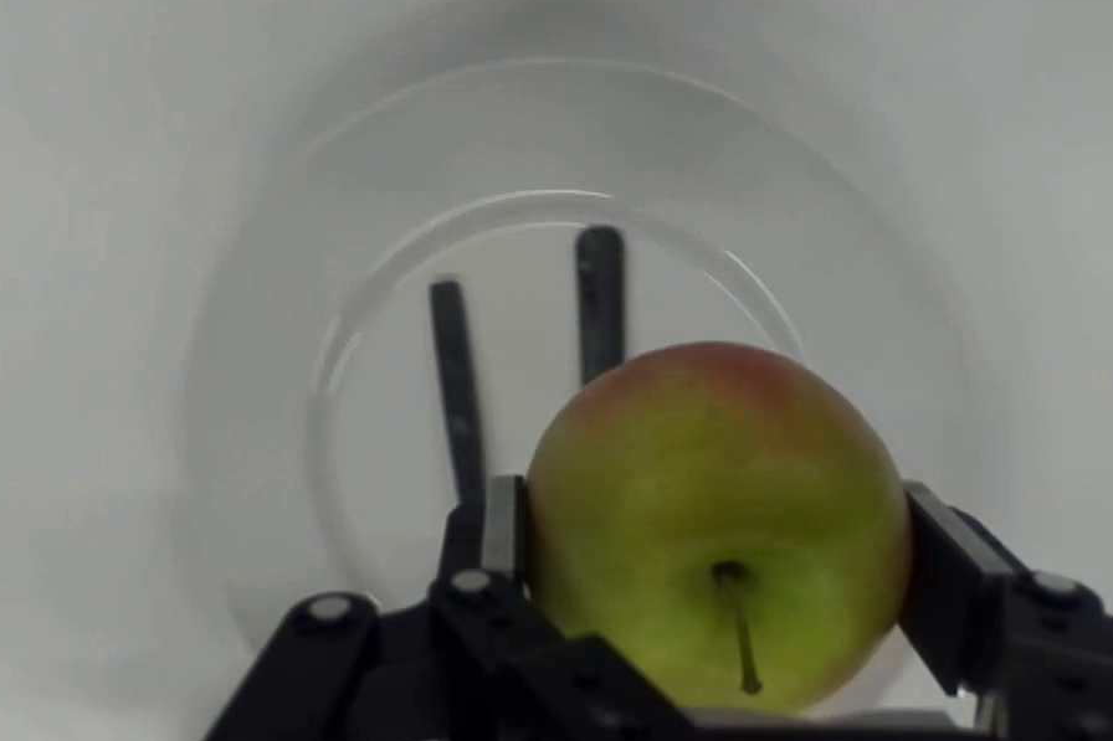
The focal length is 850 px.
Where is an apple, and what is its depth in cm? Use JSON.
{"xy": [719, 510], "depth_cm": 13.3}
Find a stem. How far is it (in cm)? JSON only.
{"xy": [729, 572], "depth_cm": 14.0}
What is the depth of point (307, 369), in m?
0.301
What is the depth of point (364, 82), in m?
0.283
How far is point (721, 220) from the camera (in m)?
0.273
